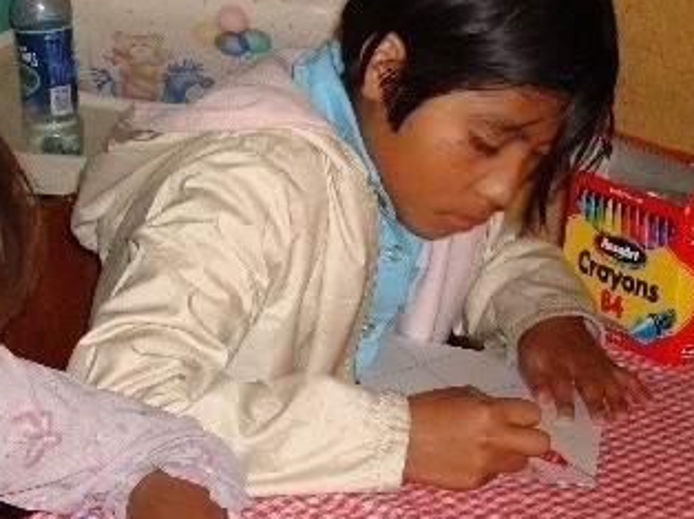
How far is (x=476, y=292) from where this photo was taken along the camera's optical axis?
7.31ft

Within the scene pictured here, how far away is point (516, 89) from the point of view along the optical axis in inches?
75.1

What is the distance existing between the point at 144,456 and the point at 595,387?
19.7 inches

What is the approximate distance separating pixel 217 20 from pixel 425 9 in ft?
3.16

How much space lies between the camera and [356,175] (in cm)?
196

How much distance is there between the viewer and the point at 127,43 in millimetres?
2927

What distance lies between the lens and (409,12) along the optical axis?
1937 millimetres

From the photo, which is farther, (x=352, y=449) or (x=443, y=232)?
(x=443, y=232)

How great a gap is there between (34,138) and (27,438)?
117 centimetres

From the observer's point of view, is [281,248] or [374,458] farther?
[281,248]

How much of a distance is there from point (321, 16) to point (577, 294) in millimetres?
849

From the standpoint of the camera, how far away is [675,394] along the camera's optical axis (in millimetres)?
1872

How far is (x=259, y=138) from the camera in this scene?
6.29 ft

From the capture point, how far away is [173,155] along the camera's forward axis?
1955mm

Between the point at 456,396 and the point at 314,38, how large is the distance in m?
1.19

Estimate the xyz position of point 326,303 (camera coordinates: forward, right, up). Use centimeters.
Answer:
(198, -2, -5)

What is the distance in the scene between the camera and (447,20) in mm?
1907

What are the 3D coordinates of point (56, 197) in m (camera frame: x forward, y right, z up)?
(2.42, -0.38, 0.08)

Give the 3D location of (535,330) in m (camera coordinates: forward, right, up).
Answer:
(1.98, 0.20, -0.07)

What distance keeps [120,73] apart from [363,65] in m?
1.04
